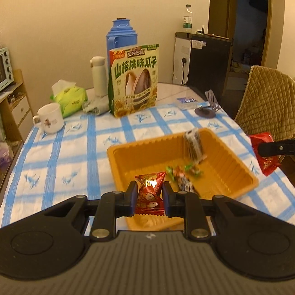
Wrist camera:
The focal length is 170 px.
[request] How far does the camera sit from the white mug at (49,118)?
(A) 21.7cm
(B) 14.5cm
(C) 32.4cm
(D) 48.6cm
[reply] D
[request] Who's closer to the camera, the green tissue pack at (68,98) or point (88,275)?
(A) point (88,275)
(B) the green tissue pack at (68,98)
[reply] A
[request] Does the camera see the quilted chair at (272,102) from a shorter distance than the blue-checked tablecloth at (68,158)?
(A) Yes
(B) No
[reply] B
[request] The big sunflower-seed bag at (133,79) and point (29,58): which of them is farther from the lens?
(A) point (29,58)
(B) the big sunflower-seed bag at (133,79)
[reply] A
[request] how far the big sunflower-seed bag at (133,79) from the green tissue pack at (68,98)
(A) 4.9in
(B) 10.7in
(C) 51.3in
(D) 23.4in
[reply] B
